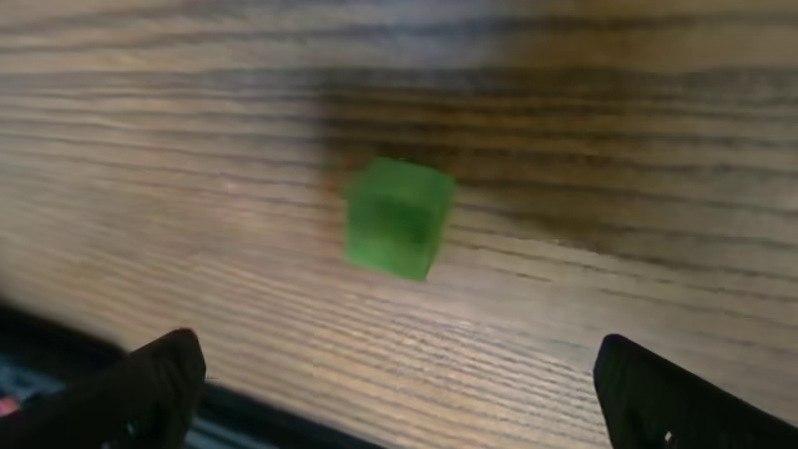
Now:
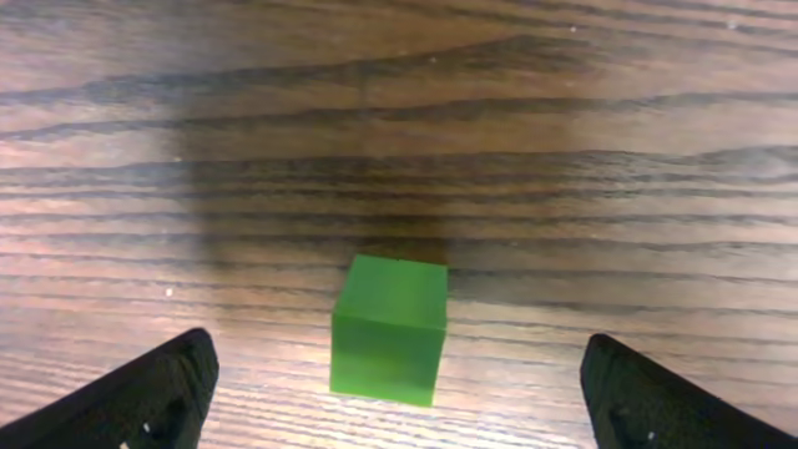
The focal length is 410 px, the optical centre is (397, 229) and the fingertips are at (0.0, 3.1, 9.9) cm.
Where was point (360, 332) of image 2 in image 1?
[369, 208]
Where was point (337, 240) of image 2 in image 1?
[361, 144]
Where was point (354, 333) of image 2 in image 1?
[364, 208]
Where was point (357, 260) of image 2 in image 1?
[374, 160]
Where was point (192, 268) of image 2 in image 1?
[248, 165]
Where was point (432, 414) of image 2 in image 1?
[436, 320]
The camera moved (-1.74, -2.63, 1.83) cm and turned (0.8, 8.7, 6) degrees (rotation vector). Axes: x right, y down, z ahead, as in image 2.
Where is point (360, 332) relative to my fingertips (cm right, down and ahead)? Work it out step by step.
Match in image 1: (369, 208)
Lens distortion: small
Corrected for the turn = (369, 208) rotated by (-0.8, -8.7, -6) degrees = (304, 220)
Shift in y = 220 - 332 = -112 px
Pixels from centre = 220 - 229 = -9 px
Depth = (focal length × move down - pixels from centre × move ahead) / shift = (410 × (-2.63) - (-9) × 1.83) / (-112) = (-1078.3 - (-16.47)) / (-112) = -1061.83 / (-112) = 9.5 cm
Right of the camera = (x - centre x) × depth / focal length = (360 - 397) × 9.5 / 410 = -0.9 cm
Down from the camera = (y - centre y) × depth / focal length = (332 - 229) × 9.5 / 410 = 2.4 cm
Offset = (right, down, depth) - fingertips = (-0.9, 2.4, 9.5) - (0.0, 3.1, 9.9) = (-0.9, -0.7, -0.4) cm
If I closed now, would that point be between the fingertips? yes
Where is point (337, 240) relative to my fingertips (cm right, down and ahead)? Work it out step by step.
Match in image 1: (361, 144)
Lens distortion: small
Corrected for the turn = (361, 144) rotated by (-0.8, -8.7, -6) degrees = (288, 155)
Shift in y = 155 - 240 = -85 px
Pixels from centre = 155 - 229 = -74 px
Depth = (focal length × move down - pixels from centre × move ahead) / shift = (410 × (-2.63) - (-74) × 1.83) / (-85) = (-1078.3 - (-135.42)) / (-85) = -942.88 / (-85) = 11.1 cm
Right of the camera = (x - centre x) × depth / focal length = (337 - 397) × 11.1 / 410 = -1.6 cm
Down from the camera = (y - centre y) × depth / focal length = (240 - 229) × 11.1 / 410 = 0.3 cm
Offset = (right, down, depth) - fingertips = (-1.6, 0.3, 11.1) - (0.0, 3.1, 9.9) = (-1.6, -2.8, 1.2) cm
If I closed now, would that point be between the fingertips? no
